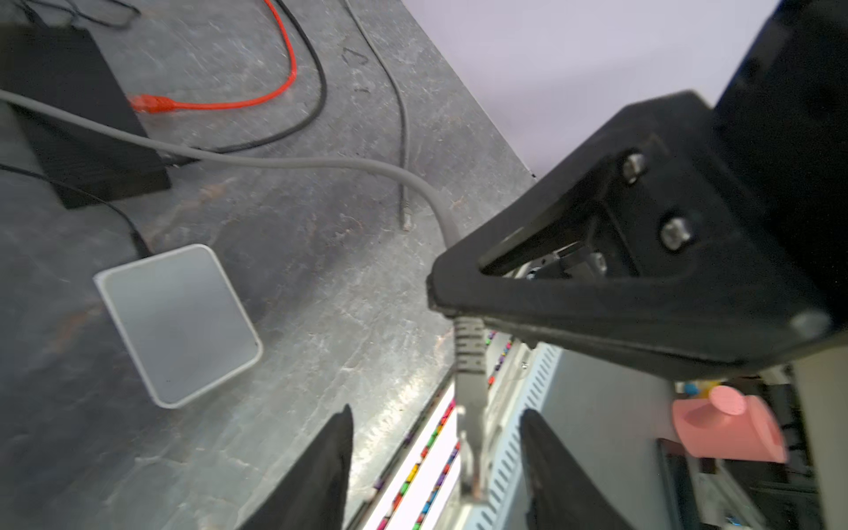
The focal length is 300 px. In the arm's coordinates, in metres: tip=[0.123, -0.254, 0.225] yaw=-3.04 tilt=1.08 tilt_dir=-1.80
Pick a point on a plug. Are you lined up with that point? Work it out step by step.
Plug: at (473, 449)
Where the gripper would land if lowered straight down: (426, 433)
Gap right in the image: about 0.000 m
Gap up in the image: about -0.004 m
Image right, in the arm's axes = (cos(yaw), sin(yaw)) = (cos(-3.04), sin(-3.04)) = (-0.995, -0.101)
Image up, in the arm's axes = (-sin(yaw), cos(yaw)) = (0.101, -0.995)
Move = gap right * image right + gap up * image up = 0.000 * (-0.995, -0.101) + (-0.004) * (0.101, -0.995) = (0.000, 0.004) m
New position = tip + move = (0.123, -0.254) + (0.000, 0.004) = (0.123, -0.250) m
Length of the move = sqrt(0.000^2 + 0.004^2) = 0.004 m
Lined up (within 0.02 m)? 0.004 < 0.02, so yes
